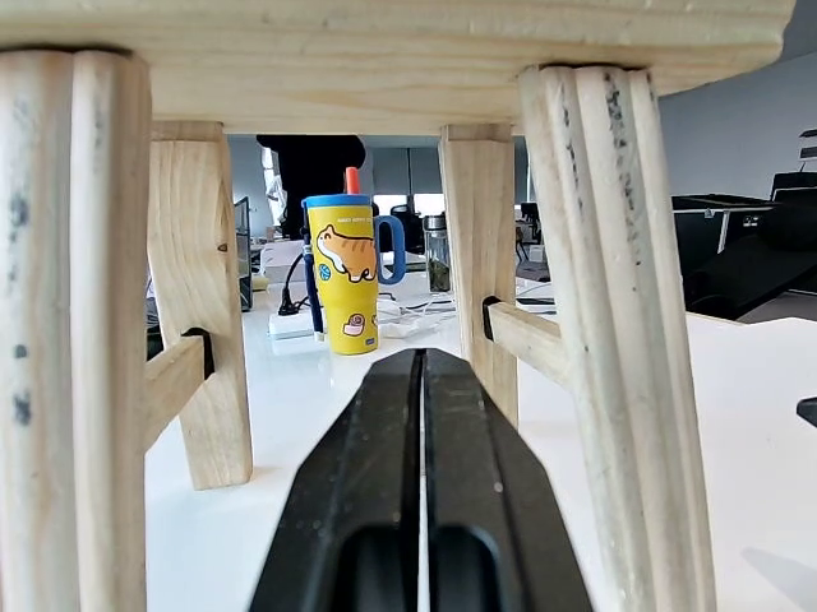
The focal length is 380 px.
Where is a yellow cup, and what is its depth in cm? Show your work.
Position in the image: (345, 228)
Edge pixels: (349, 195), (375, 347)
Apparent span = √((375 - 349)² + (347 - 195)²) = 154 px
Actual span ≈ 20.2 cm
Distance = focal length · actual span / apparent span = 380 · 20.2 / 154 = 49.8 cm
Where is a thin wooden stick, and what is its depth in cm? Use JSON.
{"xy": [111, 86], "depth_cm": 7.7}
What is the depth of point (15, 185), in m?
0.07
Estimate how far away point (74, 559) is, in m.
0.08
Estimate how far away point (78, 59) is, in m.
0.07
